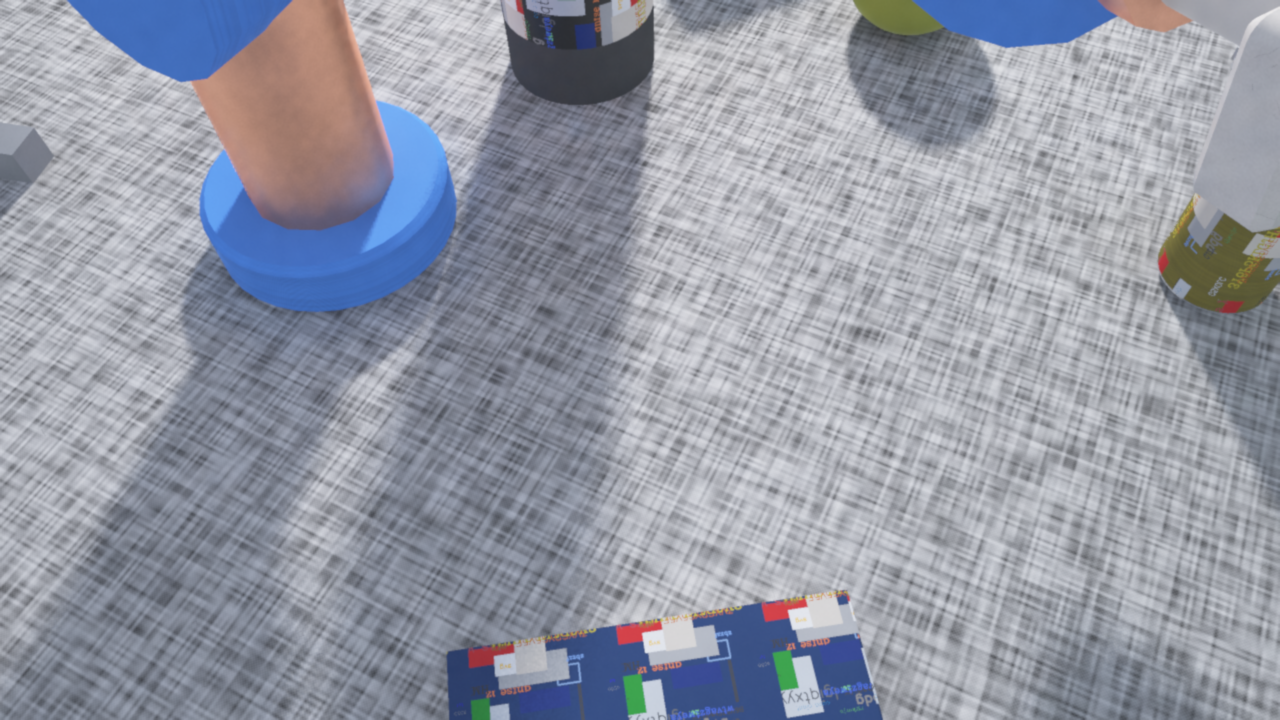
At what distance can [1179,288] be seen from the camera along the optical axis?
48.7 centimetres

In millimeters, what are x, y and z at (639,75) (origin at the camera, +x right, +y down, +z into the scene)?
(0, -168, 588)

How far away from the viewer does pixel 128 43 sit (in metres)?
0.394

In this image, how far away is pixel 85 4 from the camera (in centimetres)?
38.8

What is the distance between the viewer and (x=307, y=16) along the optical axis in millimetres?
406

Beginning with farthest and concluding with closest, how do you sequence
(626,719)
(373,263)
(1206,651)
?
1. (373,263)
2. (1206,651)
3. (626,719)

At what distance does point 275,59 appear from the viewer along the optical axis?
408 mm

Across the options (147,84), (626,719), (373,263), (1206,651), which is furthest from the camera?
(147,84)

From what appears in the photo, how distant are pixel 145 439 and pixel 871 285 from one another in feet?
1.176

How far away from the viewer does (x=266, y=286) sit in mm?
489

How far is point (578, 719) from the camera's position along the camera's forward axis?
0.364m

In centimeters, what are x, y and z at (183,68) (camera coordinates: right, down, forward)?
(-17.6, -11.3, 38.5)

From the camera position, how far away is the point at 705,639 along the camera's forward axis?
37.9cm

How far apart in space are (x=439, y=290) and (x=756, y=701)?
0.261m

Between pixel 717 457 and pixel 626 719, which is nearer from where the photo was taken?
pixel 626 719

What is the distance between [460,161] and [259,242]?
0.414 ft

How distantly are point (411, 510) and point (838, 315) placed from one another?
225 mm

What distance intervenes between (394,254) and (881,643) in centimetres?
28.7

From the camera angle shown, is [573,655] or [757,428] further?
[757,428]

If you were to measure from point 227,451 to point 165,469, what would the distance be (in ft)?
0.092

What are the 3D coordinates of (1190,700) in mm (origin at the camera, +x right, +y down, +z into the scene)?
(214, 132, 387)

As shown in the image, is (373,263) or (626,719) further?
(373,263)

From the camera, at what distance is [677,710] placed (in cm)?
36.5
